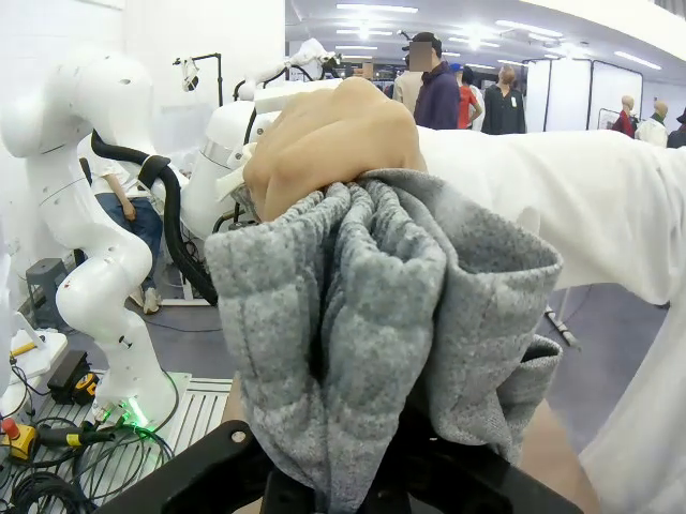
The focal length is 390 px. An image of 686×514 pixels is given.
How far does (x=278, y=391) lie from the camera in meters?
0.082

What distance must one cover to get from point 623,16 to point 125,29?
5.473 meters

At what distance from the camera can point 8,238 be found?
6.818ft

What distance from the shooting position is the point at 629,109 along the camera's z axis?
10.122 feet

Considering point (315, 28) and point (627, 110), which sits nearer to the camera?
point (627, 110)

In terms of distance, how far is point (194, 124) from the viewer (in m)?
3.522

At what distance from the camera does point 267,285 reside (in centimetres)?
7.5

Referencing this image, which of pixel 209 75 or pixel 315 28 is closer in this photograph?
pixel 209 75

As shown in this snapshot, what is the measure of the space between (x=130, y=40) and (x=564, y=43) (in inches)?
226.66

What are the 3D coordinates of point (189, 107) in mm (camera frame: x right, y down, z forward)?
(-1537, -1602, 3438)

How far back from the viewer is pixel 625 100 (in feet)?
10.134

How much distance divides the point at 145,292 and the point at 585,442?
2834 mm

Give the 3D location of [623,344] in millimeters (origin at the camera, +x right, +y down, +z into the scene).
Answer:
(1801, 489, 2014)

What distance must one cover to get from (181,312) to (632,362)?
2990 mm

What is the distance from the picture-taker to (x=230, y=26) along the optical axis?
3213 mm

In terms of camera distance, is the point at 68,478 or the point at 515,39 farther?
the point at 515,39

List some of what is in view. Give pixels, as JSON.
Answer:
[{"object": "waistband", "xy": [354, 300]}]

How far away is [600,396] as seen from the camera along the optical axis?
1.660m
